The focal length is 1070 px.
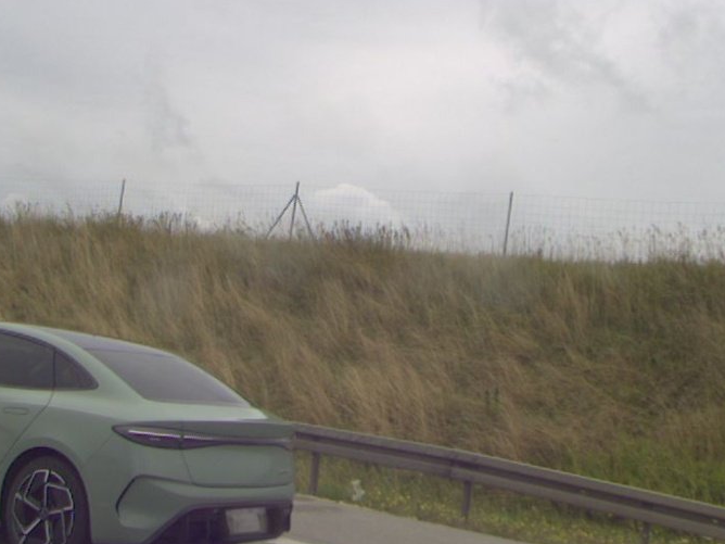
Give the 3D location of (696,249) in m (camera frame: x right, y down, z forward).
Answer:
(5.66, -0.36, 18.53)

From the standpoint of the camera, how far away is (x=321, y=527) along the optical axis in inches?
228

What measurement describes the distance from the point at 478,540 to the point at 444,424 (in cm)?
587

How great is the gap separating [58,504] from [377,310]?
1340 cm

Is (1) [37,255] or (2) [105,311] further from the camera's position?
(1) [37,255]

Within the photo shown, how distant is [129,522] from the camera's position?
6107 millimetres

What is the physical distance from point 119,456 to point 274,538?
1.13 metres

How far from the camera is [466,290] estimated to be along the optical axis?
19.8 m

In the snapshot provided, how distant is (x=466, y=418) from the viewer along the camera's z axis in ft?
52.7

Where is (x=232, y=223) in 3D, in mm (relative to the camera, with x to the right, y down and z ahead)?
(-2981, -1061, 24435)

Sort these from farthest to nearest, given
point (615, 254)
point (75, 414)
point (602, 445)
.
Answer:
point (615, 254) → point (602, 445) → point (75, 414)

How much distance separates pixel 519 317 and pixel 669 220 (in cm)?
313

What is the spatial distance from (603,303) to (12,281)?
13329mm

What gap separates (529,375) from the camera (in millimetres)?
17019

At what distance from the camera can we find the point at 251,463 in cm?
582

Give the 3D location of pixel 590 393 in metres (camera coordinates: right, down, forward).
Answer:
(3.47, 1.80, 16.38)

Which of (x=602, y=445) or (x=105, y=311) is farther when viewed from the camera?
(x=105, y=311)

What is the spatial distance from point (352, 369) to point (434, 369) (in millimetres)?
1674

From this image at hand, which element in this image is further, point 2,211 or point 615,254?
point 2,211

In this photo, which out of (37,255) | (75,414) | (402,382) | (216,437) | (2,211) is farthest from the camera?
(2,211)

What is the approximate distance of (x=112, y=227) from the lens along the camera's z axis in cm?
2583

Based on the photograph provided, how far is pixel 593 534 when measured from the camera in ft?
38.1

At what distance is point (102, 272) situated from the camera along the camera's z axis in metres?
23.6
